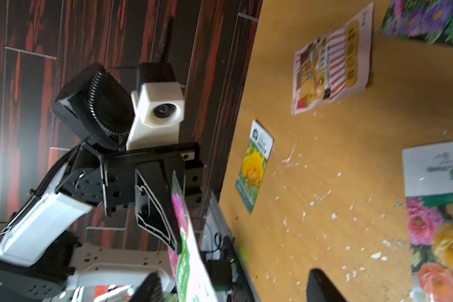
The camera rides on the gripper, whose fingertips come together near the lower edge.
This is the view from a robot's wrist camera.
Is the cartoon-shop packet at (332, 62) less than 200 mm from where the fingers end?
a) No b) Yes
a) No
